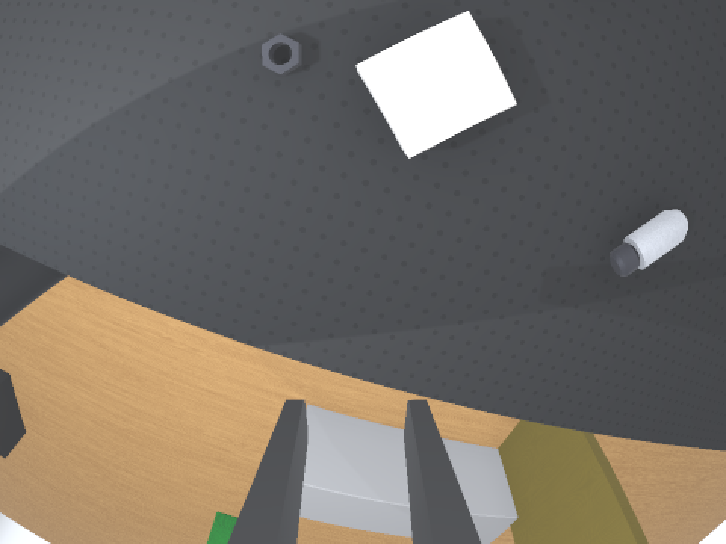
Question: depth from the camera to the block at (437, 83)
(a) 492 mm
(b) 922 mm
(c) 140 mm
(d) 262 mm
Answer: c

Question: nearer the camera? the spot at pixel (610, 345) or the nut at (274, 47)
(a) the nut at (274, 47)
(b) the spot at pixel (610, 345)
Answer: a

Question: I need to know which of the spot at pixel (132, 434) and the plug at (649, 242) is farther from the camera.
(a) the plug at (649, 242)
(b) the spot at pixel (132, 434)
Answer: b

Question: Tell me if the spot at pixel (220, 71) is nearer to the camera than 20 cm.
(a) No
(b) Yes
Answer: b

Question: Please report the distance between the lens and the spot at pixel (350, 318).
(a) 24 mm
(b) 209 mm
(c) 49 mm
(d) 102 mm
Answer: b

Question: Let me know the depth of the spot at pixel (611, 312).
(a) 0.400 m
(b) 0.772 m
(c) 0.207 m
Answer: c

